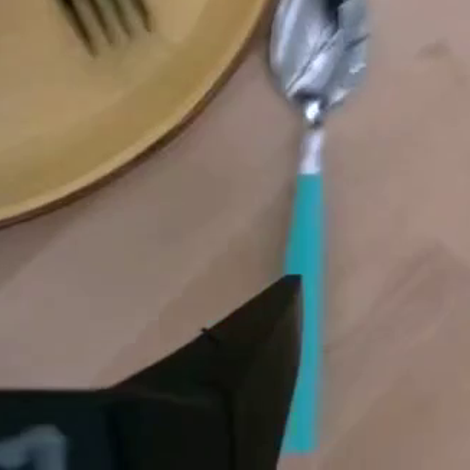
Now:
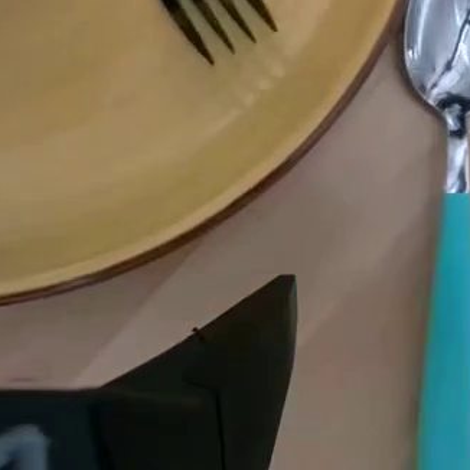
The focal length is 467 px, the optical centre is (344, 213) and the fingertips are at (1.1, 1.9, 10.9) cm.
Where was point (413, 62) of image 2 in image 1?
[277, 64]
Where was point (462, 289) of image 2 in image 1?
[307, 255]
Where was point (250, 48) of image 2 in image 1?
[130, 43]
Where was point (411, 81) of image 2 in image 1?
[275, 80]
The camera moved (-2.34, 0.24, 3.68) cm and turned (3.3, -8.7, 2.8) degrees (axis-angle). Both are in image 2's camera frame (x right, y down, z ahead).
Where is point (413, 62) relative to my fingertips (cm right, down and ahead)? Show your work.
Same point in image 1: (277, 64)
Lens distortion: small
Corrected for the turn = (277, 64) rotated by (-3.3, 8.7, -2.8) degrees = (343, 96)
Shift in x = 343 - 413 = -70 px
Pixels from centre = 343 - 344 = -1 px
Depth = (focal length × move right - pixels from centre × move ahead) / shift = (467 × (-2.34) - (-1) × 3.68) / (-70) = (-1092.78 - (-3.68)) / (-70) = -1089.1 / (-70) = 15.6 cm
Right of the camera = (x - centre x) × depth / focal length = (413 - 344) × 15.6 / 467 = 2.3 cm
Down from the camera = (y - centre y) × depth / focal length = (62 - 213) × 15.6 / 467 = -5.0 cm
From the fingertips = (right, down, depth) - fingertips = (2.3, -5.0, 15.6) - (1.1, 1.9, 10.9) = (1.2, -6.9, 4.7) cm
If I closed now, would that point be between the fingertips? no
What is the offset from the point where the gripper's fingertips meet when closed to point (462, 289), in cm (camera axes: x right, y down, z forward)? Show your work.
Same point in image 1: (307, 255)
Lens distortion: small
Corrected for the turn = (307, 255) rotated by (-3.3, 8.7, -2.8) degrees = (381, 282)
Shift in x = 381 - 462 = -81 px
Pixels from centre = 381 - 344 = 37 px
Depth = (focal length × move right - pixels from centre × move ahead) / shift = (467 × (-2.34) - 37 × 3.68) / (-81) = (-1092.78 - 136.16) / (-81) = -1228.94 / (-81) = 15.2 cm
Right of the camera = (x - centre x) × depth / focal length = (462 - 344) × 15.2 / 467 = 3.8 cm
Down from the camera = (y - centre y) × depth / focal length = (289 - 213) × 15.2 / 467 = 2.5 cm
From the fingertips = (right, down, depth) - fingertips = (3.8, 2.5, 15.2) - (1.1, 1.9, 10.9) = (2.7, 0.6, 4.3) cm
If I closed now, would that point be between the fingertips? no
